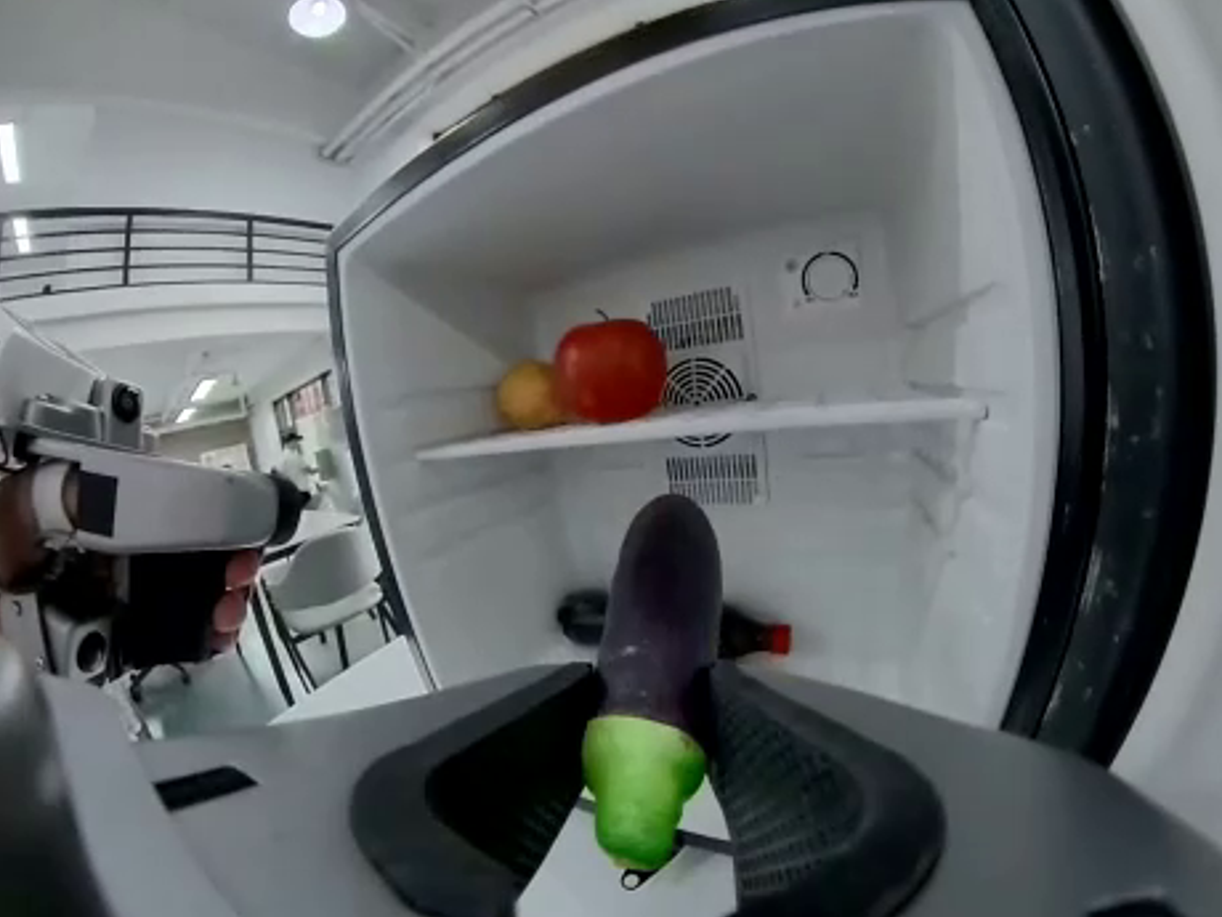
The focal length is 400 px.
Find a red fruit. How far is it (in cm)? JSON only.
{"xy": [612, 362], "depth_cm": 24.9}
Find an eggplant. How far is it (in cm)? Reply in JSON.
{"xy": [641, 756], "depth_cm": 8.7}
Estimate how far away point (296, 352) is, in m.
4.17
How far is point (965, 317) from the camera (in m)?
0.14
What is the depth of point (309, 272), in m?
3.31
